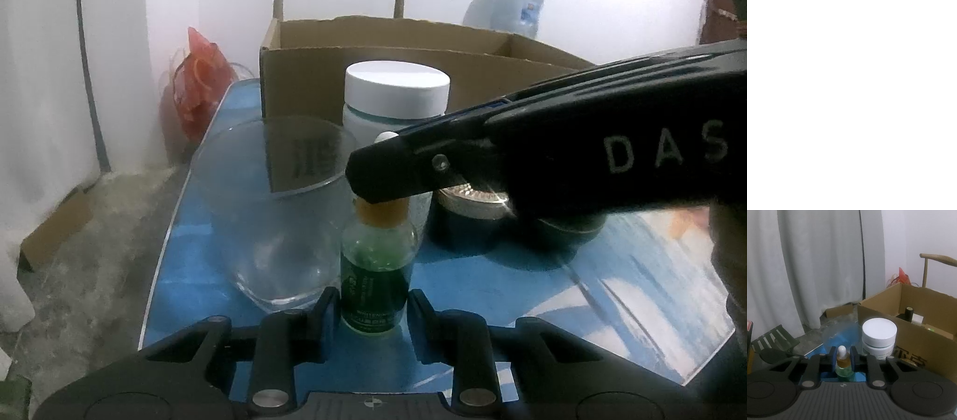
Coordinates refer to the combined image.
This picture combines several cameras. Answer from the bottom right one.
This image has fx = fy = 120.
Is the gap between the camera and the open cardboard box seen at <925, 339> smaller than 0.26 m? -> yes
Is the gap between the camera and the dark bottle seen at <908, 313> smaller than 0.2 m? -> no
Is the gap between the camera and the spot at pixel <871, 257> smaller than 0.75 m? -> no
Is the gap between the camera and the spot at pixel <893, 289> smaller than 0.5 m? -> yes
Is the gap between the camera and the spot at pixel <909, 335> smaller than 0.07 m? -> no
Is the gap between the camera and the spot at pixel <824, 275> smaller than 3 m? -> yes
